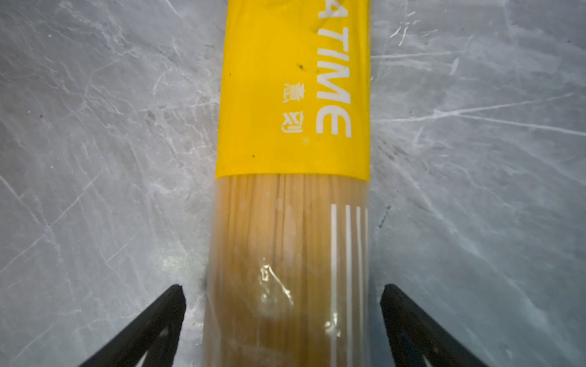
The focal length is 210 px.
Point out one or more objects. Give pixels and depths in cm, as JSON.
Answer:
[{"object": "yellow-ended packet", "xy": [295, 95], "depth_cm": 8.8}]

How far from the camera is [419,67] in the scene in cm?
12.4

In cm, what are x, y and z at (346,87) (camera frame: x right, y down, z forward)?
(2.7, -3.7, 9.0)

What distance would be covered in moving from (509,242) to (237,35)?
0.171 meters

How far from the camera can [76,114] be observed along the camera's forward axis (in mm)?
132

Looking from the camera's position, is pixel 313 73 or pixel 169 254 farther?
pixel 169 254

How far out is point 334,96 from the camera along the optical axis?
87 millimetres

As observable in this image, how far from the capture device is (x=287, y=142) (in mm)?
84

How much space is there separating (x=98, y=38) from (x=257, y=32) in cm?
12.3

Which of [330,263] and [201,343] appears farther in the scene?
[201,343]

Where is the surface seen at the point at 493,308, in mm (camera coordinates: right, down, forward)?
(104, 61, 102)

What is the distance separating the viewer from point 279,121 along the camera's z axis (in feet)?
0.284

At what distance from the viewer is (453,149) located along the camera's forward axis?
11.5 cm

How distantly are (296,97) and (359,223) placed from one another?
5.5 centimetres

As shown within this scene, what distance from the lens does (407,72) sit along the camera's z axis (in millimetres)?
124

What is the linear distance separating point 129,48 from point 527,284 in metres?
0.262

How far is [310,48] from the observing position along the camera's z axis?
0.091 m

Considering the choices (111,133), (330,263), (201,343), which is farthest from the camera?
(111,133)
